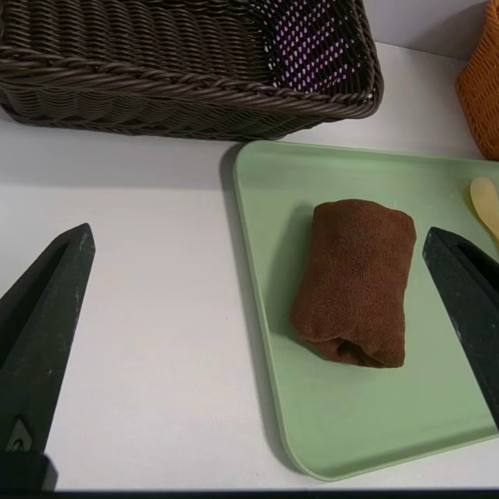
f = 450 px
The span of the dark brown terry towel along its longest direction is 0.122 m.
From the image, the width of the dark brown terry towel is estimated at 0.074 m.
